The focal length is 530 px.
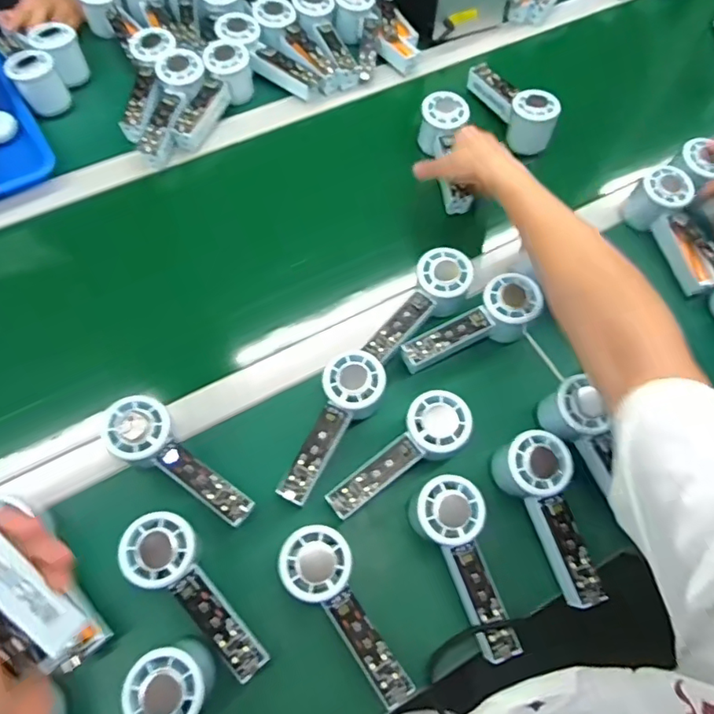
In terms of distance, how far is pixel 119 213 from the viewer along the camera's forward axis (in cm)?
93.1

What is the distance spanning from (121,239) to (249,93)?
379 mm

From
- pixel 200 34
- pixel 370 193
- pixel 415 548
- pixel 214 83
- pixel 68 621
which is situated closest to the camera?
pixel 68 621

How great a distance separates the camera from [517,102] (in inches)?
27.10

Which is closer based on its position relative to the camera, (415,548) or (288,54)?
(415,548)

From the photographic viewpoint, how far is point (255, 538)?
0.517 metres

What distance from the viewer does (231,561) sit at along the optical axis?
504 mm

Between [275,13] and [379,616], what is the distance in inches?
30.13

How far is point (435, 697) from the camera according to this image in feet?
1.515

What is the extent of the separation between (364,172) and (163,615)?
2.707ft

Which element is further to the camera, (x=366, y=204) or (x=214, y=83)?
(x=366, y=204)

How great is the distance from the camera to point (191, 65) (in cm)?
67.8

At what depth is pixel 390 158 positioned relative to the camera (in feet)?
3.303

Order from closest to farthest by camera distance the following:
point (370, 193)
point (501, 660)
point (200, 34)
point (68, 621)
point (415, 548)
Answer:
1. point (68, 621)
2. point (501, 660)
3. point (415, 548)
4. point (200, 34)
5. point (370, 193)

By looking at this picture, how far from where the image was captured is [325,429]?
501 millimetres

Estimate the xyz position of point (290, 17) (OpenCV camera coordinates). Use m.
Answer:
(-0.092, -0.470, 0.740)

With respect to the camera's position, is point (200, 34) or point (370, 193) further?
point (370, 193)

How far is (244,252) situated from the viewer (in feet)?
3.556

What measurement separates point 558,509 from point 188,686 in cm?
33.1

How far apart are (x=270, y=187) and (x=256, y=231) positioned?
0.092m

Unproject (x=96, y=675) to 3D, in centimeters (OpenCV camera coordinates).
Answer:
(-21.9, 26.7, 44.9)

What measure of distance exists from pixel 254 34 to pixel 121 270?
1.556 feet

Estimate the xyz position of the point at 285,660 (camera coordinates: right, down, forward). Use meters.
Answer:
(-0.065, 0.275, 0.484)
